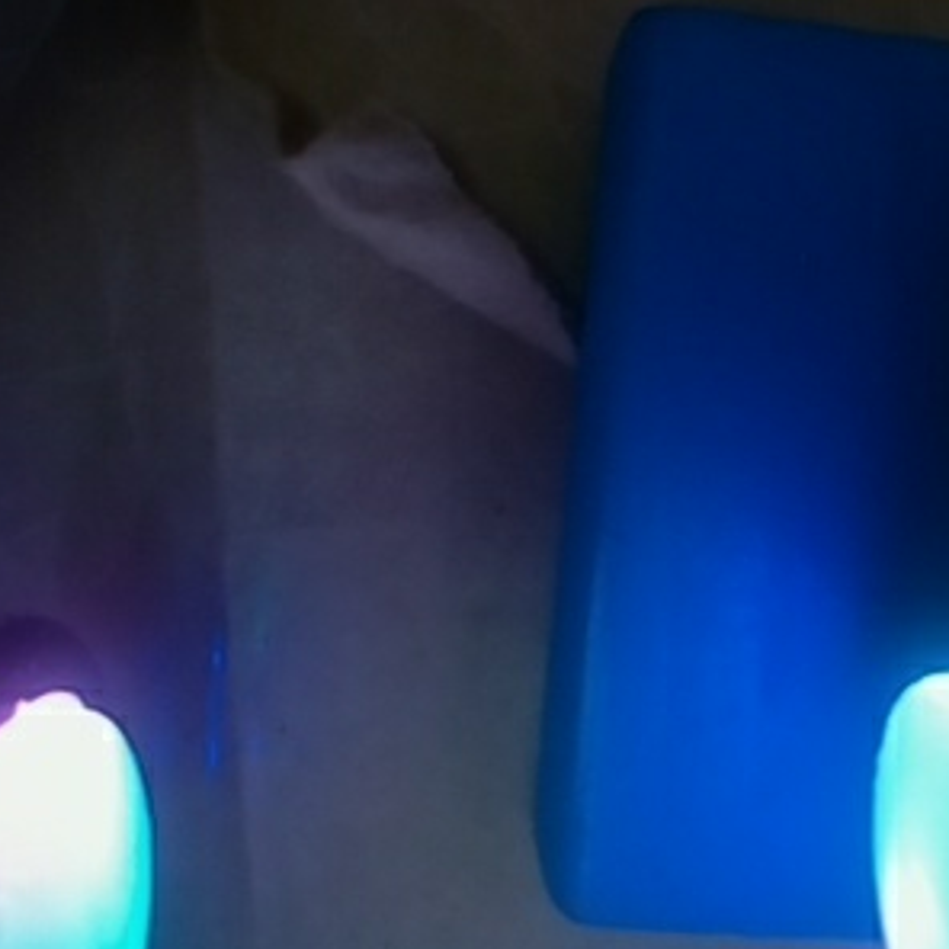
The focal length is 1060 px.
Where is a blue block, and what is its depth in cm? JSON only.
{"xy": [809, 296], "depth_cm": 7.1}
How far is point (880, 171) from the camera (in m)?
0.07
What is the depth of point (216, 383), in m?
0.09
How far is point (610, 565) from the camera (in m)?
0.07
